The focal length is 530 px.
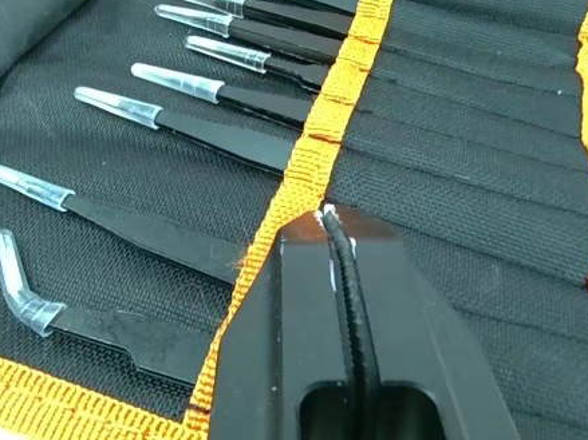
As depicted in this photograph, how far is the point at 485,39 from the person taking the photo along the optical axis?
0.155 metres

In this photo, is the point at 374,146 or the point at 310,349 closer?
the point at 310,349

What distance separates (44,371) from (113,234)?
0.031m

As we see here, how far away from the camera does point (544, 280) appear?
105 millimetres

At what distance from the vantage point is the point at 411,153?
122 mm

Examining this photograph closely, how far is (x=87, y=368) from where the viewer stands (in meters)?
0.092

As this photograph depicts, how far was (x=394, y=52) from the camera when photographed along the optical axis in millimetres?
150

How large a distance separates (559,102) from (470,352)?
0.335ft

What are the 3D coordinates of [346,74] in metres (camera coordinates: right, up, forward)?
(0.014, 0.039, 0.140)

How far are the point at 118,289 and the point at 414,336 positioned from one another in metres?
0.064

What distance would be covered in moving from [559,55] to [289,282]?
12.6 cm

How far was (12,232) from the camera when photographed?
0.111 meters

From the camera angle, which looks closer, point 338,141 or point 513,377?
point 513,377

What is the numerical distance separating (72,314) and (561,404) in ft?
0.288

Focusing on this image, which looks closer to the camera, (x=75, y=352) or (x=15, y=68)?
(x=75, y=352)

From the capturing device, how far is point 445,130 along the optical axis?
0.129 metres

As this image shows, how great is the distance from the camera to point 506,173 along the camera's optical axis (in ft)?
0.393

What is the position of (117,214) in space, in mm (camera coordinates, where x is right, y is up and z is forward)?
(-39, 1, 114)

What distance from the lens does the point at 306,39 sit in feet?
0.489

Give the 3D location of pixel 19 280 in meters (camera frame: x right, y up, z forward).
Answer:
(-0.055, -0.012, 0.103)

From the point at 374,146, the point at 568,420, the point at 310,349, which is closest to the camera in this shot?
the point at 310,349

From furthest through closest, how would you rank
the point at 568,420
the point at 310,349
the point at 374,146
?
the point at 374,146 → the point at 568,420 → the point at 310,349

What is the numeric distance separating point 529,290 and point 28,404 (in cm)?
9.3
